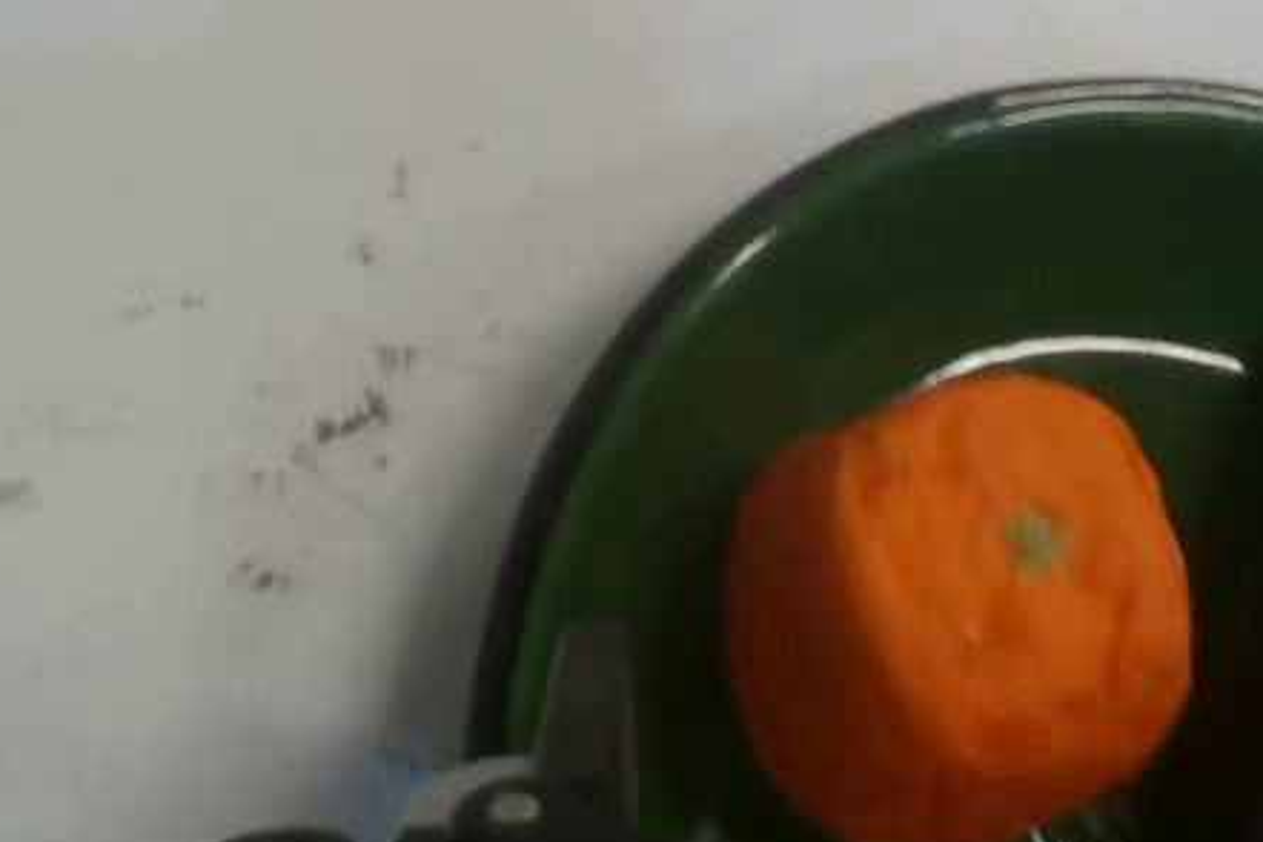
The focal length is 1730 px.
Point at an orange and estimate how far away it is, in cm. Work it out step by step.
Pixel: (957, 620)
Endpoints: (733, 697), (1182, 548)
Apparent span = √((1182 − 733)² + (697 − 548)²) = 473 px
Real span ≈ 6.5 cm
Distance = focal length × real span / apparent span = 1730 × 6.5 / 473 = 23.8 cm
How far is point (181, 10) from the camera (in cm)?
27.4
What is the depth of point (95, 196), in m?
0.26
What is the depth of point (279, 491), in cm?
25.0
